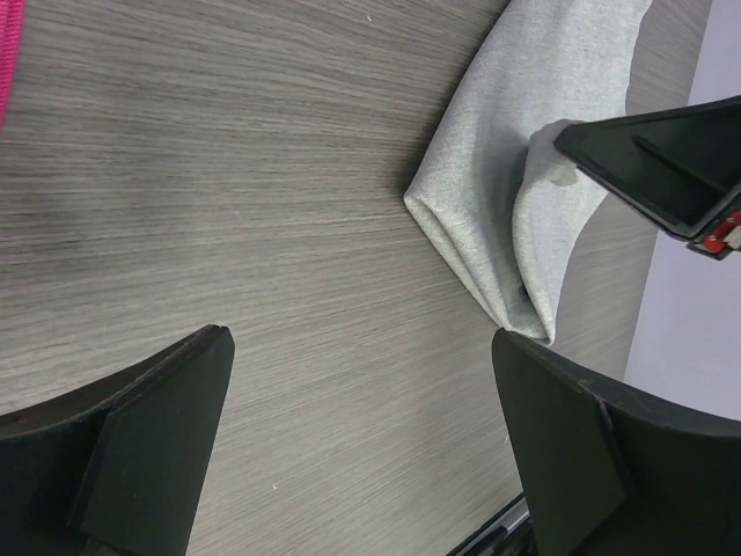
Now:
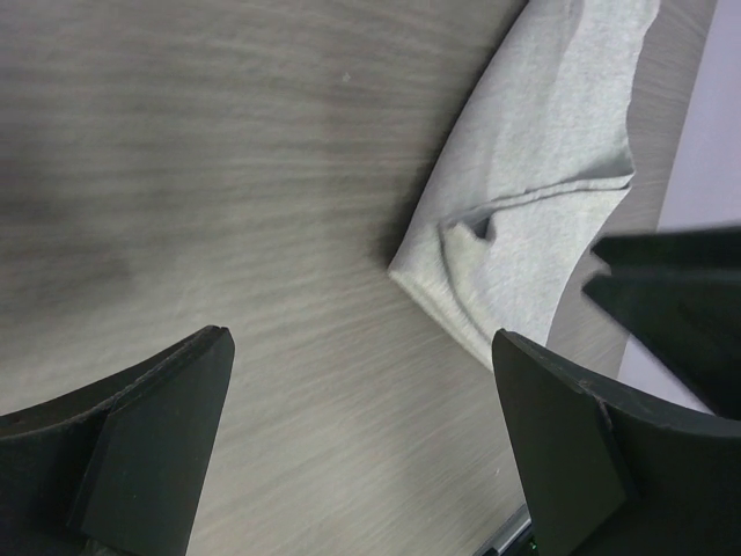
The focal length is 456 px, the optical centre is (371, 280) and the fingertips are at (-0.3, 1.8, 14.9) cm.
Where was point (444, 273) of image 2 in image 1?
[455, 204]
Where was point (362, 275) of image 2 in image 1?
[380, 204]
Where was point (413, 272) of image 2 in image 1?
[427, 197]
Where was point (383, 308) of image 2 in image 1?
[399, 240]
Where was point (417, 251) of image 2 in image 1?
[430, 178]
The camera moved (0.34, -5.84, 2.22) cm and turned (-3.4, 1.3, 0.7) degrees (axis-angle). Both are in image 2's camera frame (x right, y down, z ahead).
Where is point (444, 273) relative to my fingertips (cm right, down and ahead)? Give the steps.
Match in image 1: (455, 204)
Lens distortion: small
Without the rotation = (455, 204) rotated by (3.4, -1.3, -0.7) degrees = (444, 175)
Parallax in y = 175 - 273 = -98 px
Pixels from centre = 175 - 280 = -105 px
Depth = (focal length · move down - pixels from centre · move ahead) / parallax = (456 · (-5.84) - (-105) · 2.22) / (-98) = (-2663.04 - (-233.1)) / (-98) = -2429.94 / (-98) = 24.8 cm
Right of the camera = (x - centre x) · depth / focal length = (444 - 371) · 24.8 / 456 = 4.0 cm
Down from the camera = (y - centre y) · depth / focal length = (273 - 280) · 24.8 / 456 = -0.4 cm
From the fingertips = (right, down, depth) - fingertips = (4.0, -0.4, 24.8) - (-0.3, 1.8, 14.9) = (4.3, -2.2, 9.9) cm
Between the fingers? no
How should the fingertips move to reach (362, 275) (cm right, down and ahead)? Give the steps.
Match in image 1: (380, 204)
Lens distortion: small
Without the rotation = (380, 204) rotated by (3.4, -1.3, -0.7) degrees = (369, 176)
Parallax in y = 176 - 275 = -99 px
Pixels from centre = 176 - 280 = -104 px
Depth = (focal length · move down - pixels from centre · move ahead) / parallax = (456 · (-5.84) - (-104) · 2.22) / (-99) = (-2663.04 - (-230.88)) / (-99) = -2432.16 / (-99) = 24.6 cm
Right of the camera = (x - centre x) · depth / focal length = (362 - 371) · 24.6 / 456 = -0.5 cm
Down from the camera = (y - centre y) · depth / focal length = (275 - 280) · 24.6 / 456 = -0.3 cm
From the fingertips = (right, down, depth) - fingertips = (-0.5, -0.3, 24.6) - (-0.3, 1.8, 14.9) = (-0.2, -2.1, 9.7) cm
Between the fingers? no
